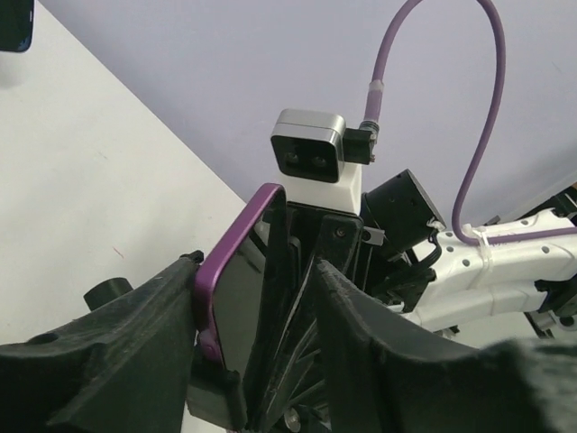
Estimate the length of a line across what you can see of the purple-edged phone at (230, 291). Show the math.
Real size ≈ 7.5 cm
Endpoints: (209, 359), (264, 184)
Size in pixels = sqrt((264 - 209)^2 + (359 - 184)^2) = 183 px
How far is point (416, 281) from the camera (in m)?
0.335
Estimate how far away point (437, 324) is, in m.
0.425
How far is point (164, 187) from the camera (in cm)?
56.9
